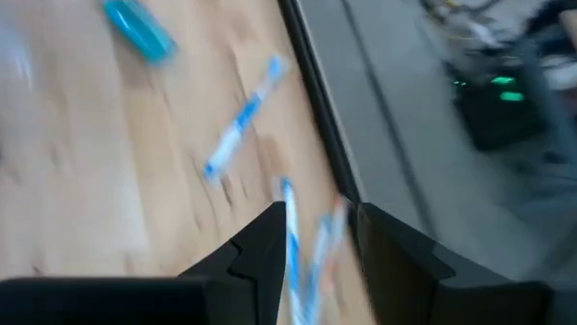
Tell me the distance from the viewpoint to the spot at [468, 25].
roughly 122.1 inches
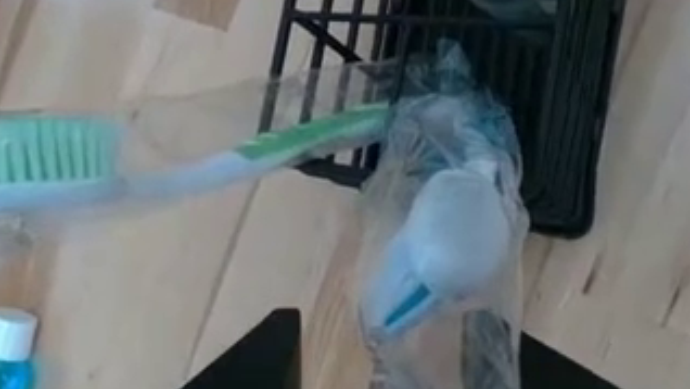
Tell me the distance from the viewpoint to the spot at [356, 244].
roughly 11.1 inches
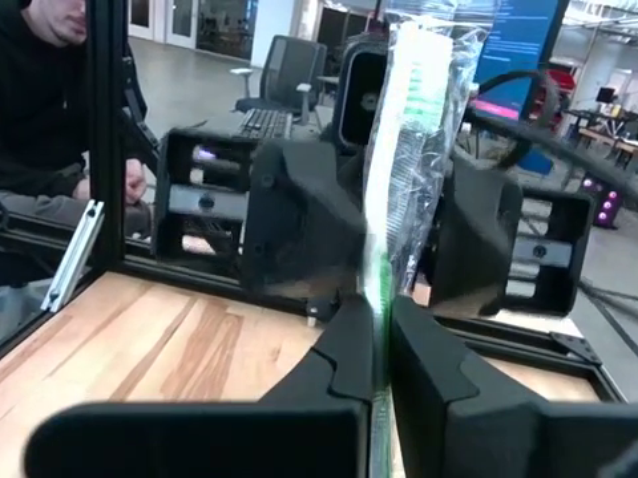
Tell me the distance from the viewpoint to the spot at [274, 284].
roughly 6.2 inches
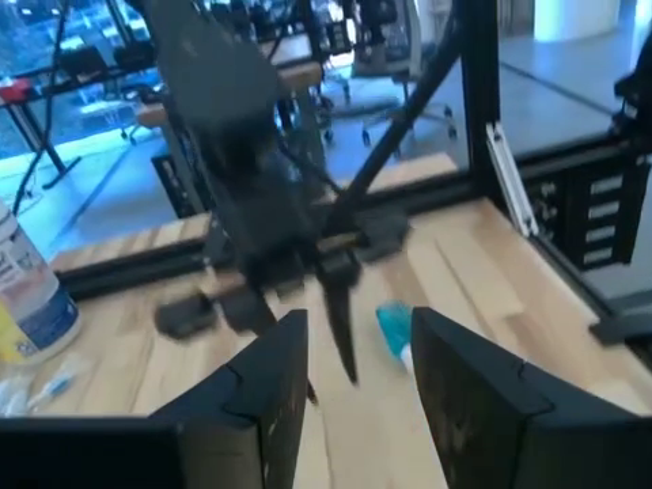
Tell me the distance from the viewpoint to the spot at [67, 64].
roughly 142.4 inches
